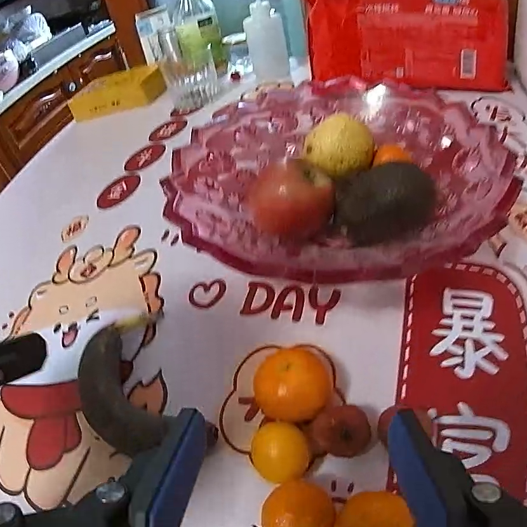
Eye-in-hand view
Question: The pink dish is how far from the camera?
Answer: About 11.6 inches from the camera.

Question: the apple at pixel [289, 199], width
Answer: Close to 2.4 inches.

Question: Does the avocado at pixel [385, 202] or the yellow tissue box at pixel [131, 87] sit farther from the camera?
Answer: The yellow tissue box is deeper.

